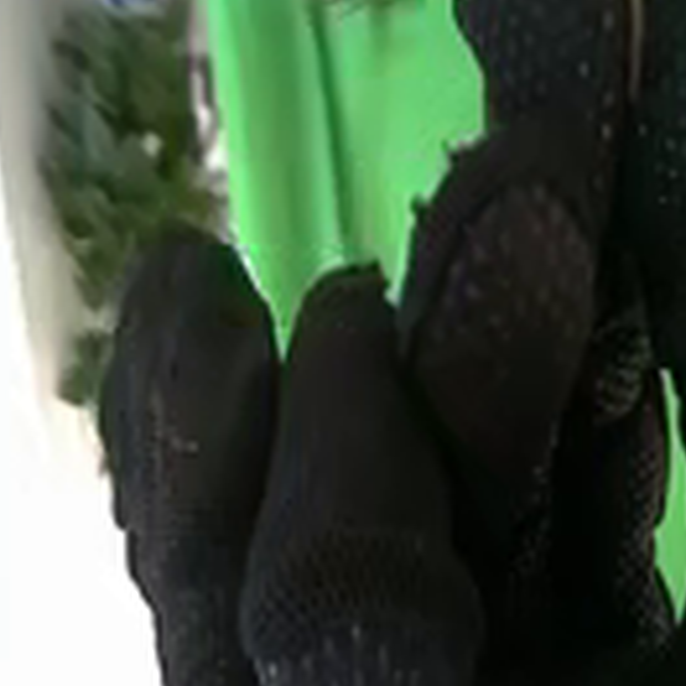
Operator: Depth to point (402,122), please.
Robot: That's 46.0 in.
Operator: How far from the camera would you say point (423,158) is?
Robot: I'd say 45.7 in.
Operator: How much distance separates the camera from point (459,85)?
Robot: It's roughly 44.3 in from the lens.
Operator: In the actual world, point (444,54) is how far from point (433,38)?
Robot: It's about 1.0 in.
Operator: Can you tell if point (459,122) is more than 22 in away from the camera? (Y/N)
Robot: Y
